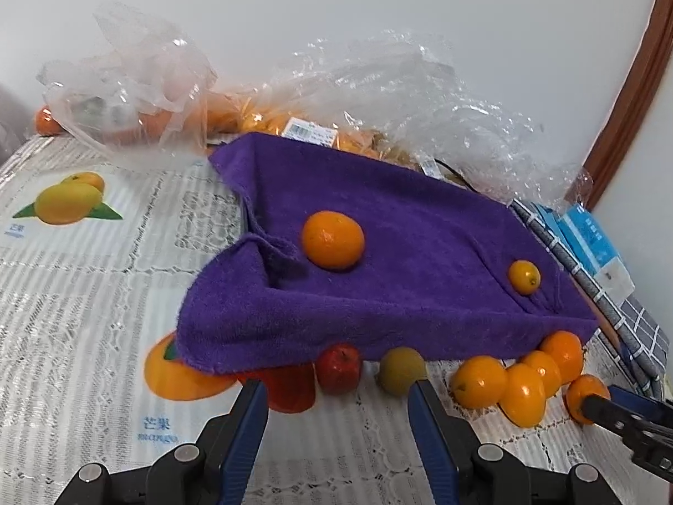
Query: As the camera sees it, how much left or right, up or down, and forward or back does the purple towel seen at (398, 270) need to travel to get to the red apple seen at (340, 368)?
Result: Left: 2 inches / down: 2 inches / back: 4 inches
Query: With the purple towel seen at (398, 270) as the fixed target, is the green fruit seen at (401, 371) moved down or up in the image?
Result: Up
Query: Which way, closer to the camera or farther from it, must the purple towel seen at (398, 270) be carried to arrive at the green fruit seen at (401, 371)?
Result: Closer
